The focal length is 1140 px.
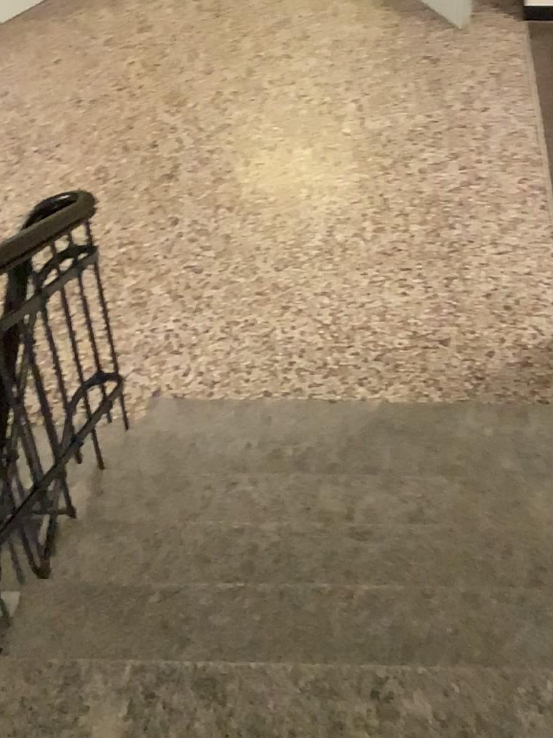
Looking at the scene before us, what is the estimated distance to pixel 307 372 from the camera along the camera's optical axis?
4.38 metres

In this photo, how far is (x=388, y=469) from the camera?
140 inches

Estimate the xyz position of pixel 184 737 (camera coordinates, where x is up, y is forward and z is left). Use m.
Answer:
(-0.69, 2.26, 0.17)

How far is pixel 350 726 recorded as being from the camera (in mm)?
2275

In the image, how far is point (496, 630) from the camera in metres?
2.60

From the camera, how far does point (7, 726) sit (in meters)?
2.34

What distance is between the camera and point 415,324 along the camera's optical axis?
457cm

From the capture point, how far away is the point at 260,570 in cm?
293

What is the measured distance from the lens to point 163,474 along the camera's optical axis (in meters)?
3.55

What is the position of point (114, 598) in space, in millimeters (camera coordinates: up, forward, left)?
(-534, 2787, 376)

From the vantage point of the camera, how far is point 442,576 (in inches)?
113
